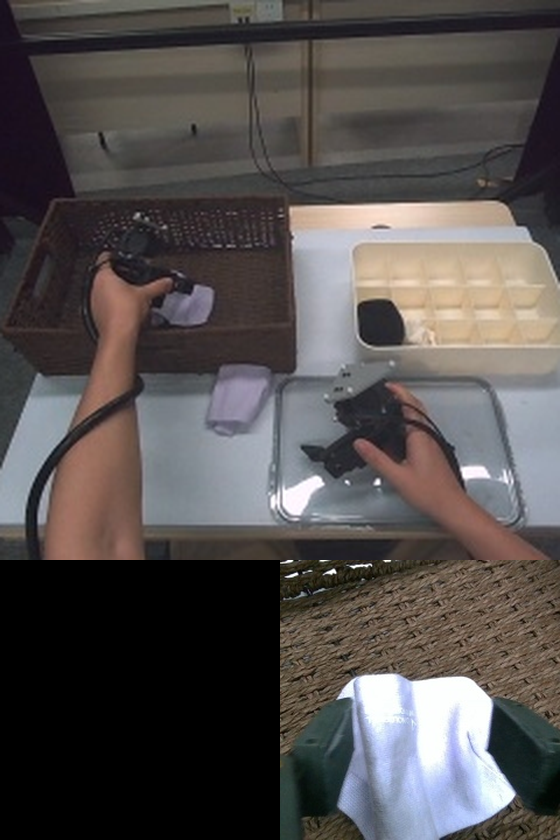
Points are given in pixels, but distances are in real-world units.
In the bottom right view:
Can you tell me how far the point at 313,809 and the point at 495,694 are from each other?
124mm

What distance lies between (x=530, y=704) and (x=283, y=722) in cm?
14.6

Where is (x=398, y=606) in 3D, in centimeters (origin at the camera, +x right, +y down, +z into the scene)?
(-1.5, -6.3, 17.0)

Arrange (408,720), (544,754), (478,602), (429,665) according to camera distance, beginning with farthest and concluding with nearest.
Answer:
(478,602) → (429,665) → (408,720) → (544,754)

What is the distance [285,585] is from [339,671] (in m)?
0.067

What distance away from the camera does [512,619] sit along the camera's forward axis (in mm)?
181

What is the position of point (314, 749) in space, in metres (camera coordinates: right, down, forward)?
(-0.029, 0.014, 0.067)

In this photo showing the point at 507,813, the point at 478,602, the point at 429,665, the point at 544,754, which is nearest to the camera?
the point at 544,754

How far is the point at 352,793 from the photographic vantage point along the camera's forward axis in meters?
0.116

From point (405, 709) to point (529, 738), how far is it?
0.056 meters

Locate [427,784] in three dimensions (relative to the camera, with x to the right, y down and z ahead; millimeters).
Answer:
(3, 41, 123)

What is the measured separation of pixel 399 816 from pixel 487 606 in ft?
0.487

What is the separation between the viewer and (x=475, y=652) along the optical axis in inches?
6.64

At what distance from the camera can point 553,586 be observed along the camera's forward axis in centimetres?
19.8

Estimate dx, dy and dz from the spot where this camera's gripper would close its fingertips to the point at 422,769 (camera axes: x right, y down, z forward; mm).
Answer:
(2, 26, 9)

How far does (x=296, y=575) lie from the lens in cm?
15.1

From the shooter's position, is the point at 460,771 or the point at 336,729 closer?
the point at 336,729

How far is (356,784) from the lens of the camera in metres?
0.111

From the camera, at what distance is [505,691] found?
0.163 metres

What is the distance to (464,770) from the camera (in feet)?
0.432

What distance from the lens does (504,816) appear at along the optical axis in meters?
0.139

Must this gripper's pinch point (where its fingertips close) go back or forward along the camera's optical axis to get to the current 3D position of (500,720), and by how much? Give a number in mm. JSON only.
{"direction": "back", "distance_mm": 23}

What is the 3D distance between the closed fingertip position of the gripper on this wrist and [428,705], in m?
0.029

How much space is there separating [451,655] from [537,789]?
0.106 meters

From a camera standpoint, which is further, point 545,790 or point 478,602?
point 478,602

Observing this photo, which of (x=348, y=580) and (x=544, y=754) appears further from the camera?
(x=348, y=580)

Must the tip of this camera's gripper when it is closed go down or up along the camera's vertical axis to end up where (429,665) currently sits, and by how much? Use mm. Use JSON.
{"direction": "up", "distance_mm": 29}
